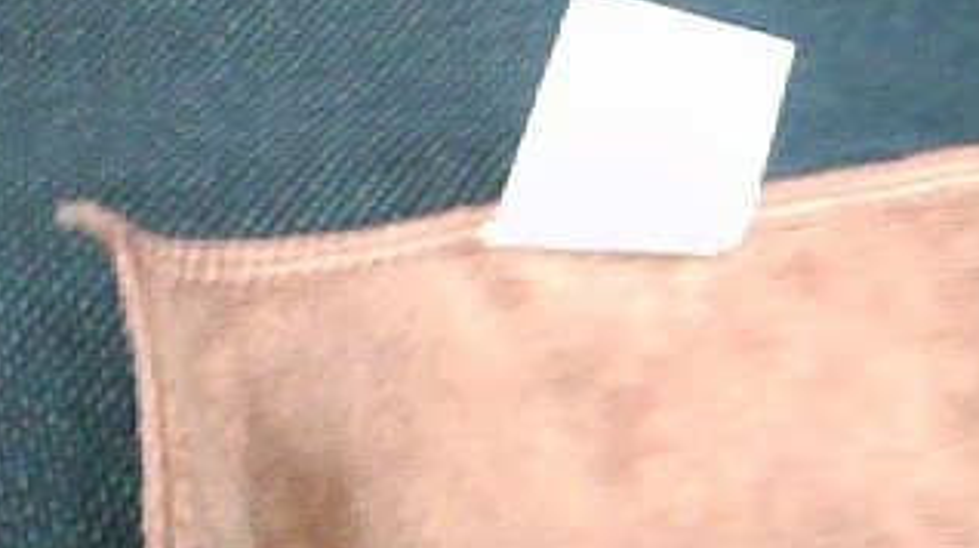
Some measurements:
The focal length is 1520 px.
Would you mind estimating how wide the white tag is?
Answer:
1.3 inches.
